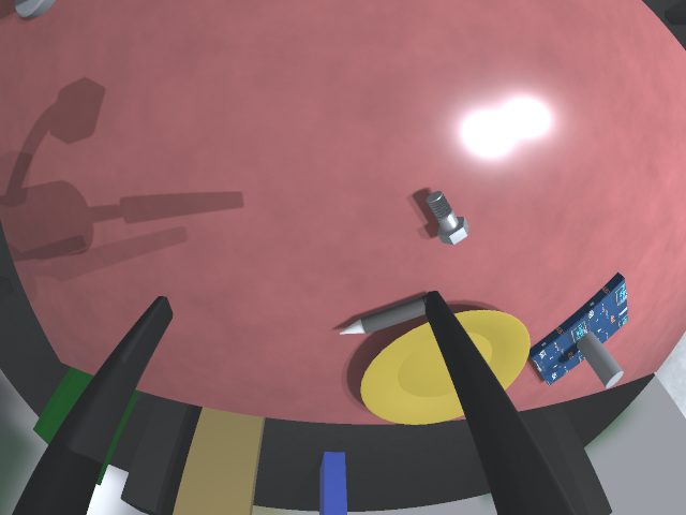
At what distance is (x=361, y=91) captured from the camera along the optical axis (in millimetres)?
202

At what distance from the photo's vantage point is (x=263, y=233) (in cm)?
25.7

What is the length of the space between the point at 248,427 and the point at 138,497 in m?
0.730

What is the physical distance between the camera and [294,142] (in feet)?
0.720

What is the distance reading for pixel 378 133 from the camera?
218 mm

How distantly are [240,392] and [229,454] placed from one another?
3.808 feet

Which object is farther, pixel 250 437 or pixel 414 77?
pixel 250 437

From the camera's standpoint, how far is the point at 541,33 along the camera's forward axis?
0.167 meters

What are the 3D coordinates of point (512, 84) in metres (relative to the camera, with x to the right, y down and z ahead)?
(0.145, -0.148, 0.194)

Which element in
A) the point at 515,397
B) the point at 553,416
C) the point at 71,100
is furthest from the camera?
the point at 553,416

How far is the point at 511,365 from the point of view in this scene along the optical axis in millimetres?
342

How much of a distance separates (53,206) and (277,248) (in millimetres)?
288

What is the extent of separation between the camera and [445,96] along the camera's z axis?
203 mm

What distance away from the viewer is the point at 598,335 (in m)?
0.336

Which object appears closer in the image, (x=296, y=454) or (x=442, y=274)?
(x=442, y=274)

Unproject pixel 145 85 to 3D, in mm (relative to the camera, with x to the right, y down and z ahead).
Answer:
(-169, -147, 184)

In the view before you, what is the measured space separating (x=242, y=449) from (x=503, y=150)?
5.080 feet
